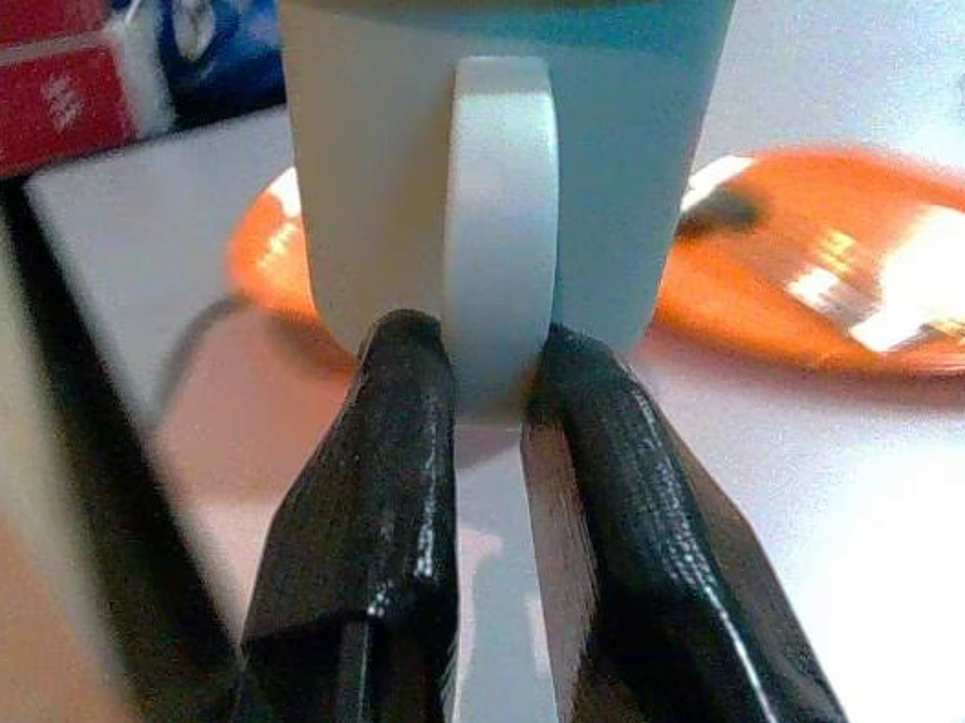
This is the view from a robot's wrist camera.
Looking at the handle at (504, 165), how wide is it in centimetres? Reply in plain English. Width-wise, the handle at (504, 165) comes in at 1.3 centimeters.
From the image, estimate how long the handle at (504, 165) really is. Measure in centimetres. Reply in plain English. The maximum extent of the handle at (504, 165) is roughly 4.8 centimeters.
Which is closer: the handle at (504, 165), the orange plate at (863, 193)? Reply in plain English. Looking at the handle at (504, 165) and the orange plate at (863, 193), what sits nearer the lens is the handle.
How far off is the mug at (504, 37) from whoever took this picture in centimetres? Reply in plain English. In this image, the depth of the mug at (504, 37) is roughly 9.9 centimeters.
